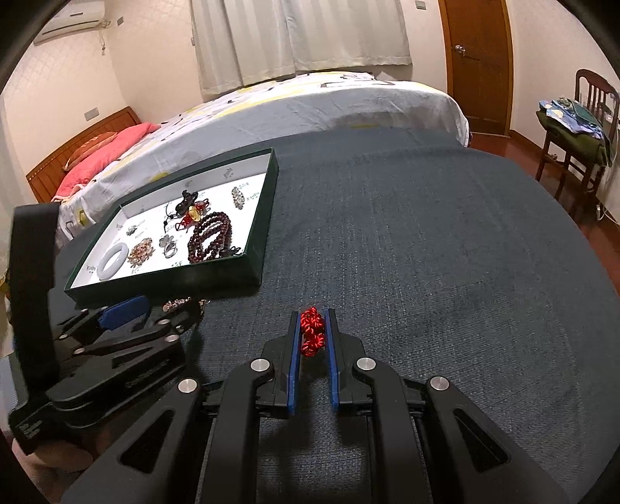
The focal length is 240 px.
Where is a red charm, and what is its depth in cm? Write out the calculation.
Pixel: (313, 324)
Opposite edges: (312, 306), (312, 356)
Span in pixels = 356 - 306 = 50 px
Physical span: about 2.6 cm
Distance = focal length * physical span / span in pixels = 240 * 2.6 / 50 = 12.5 cm
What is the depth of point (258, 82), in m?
1.447
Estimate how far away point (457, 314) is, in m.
0.137
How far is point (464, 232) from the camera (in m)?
0.184
